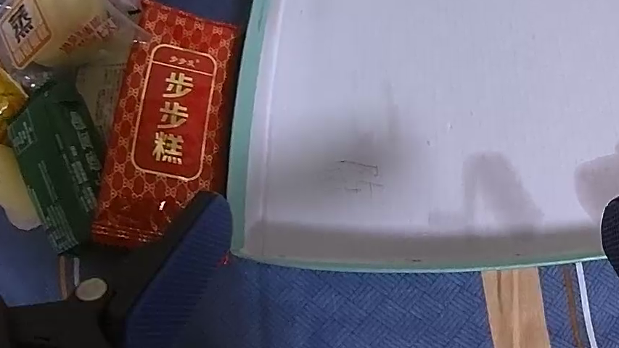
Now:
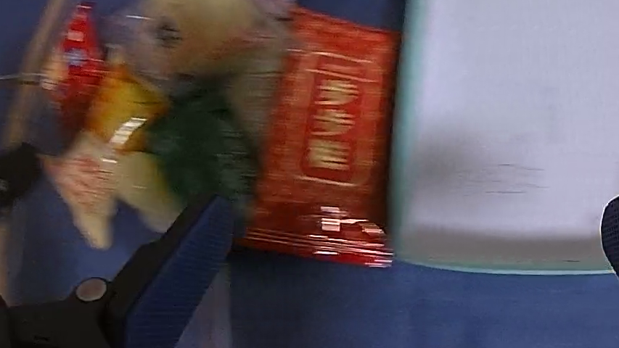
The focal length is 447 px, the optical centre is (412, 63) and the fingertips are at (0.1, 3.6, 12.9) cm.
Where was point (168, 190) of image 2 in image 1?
[22, 183]
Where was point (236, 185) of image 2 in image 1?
[84, 178]
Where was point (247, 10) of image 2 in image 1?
[98, 1]
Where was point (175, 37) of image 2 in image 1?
[28, 26]
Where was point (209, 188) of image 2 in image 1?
[60, 183]
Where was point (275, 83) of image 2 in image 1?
[122, 75]
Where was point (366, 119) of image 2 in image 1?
[205, 113]
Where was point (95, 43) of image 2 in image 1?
out of view
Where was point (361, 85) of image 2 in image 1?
[203, 78]
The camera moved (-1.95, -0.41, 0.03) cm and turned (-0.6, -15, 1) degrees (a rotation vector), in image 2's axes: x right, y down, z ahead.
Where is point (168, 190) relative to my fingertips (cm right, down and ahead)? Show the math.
Same point in image 1: (22, 183)
Lens distortion: too large to triangulate
Depth by eye ≈ 18.2 cm
Right of the camera ≈ -11.5 cm
Down from the camera ≈ 6.0 cm
From the fingertips = (right, down, depth) - fingertips = (-11.5, 6.0, 18.2) - (0.1, 3.6, 12.9) = (-11.6, 2.4, 5.3) cm
Between the fingers? no
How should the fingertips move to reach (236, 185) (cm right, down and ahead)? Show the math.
Same point in image 1: (84, 178)
Lens distortion: too large to triangulate
Depth by eye ≈ 17.6 cm
Right of the camera ≈ -7.5 cm
Down from the camera ≈ 5.2 cm
From the fingertips = (right, down, depth) - fingertips = (-7.5, 5.2, 17.6) - (0.1, 3.6, 12.9) = (-7.6, 1.6, 4.7) cm
Between the fingers? no
